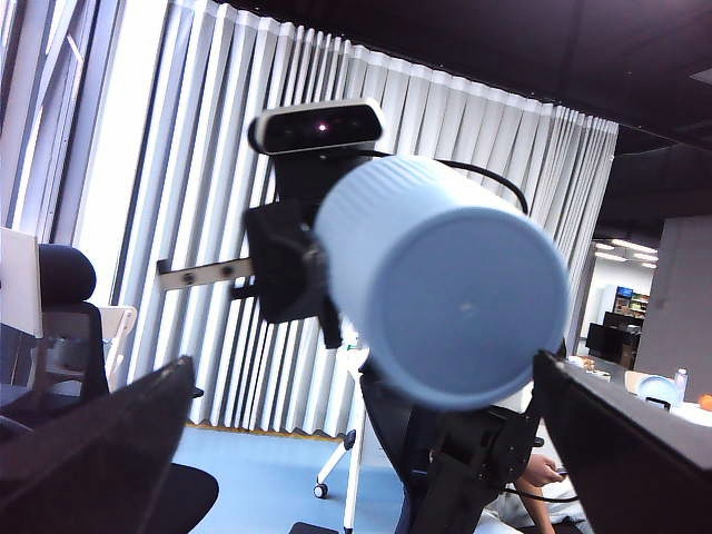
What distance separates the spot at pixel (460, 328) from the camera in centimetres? 13.8
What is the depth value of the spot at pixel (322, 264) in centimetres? 20.7
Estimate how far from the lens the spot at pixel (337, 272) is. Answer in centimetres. 16.6
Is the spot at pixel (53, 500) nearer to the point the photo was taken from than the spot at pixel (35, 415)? yes
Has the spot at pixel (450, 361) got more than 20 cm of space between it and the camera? no
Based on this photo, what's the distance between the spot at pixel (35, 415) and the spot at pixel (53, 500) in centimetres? 162.1
